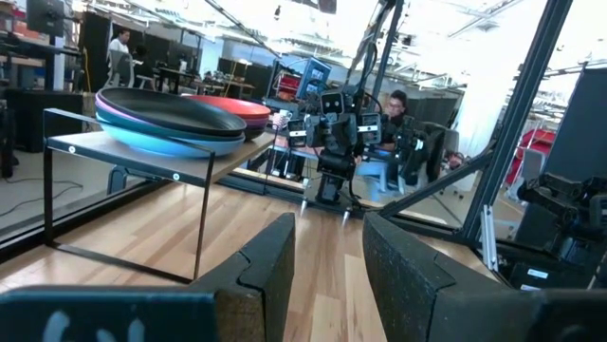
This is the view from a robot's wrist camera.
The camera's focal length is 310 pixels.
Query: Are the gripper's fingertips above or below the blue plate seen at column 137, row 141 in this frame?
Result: Below
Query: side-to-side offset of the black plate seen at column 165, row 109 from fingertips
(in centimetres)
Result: 22.9 centimetres left
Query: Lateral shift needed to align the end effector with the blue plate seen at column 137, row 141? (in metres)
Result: 0.205 metres left
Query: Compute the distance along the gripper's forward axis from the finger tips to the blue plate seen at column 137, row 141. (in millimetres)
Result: Roughly 248 millimetres
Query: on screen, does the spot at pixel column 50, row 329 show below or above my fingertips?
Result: Below
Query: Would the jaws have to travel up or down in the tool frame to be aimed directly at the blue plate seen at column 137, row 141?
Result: Down
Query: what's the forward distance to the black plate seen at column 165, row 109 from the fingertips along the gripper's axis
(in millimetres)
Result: Roughly 382 millimetres
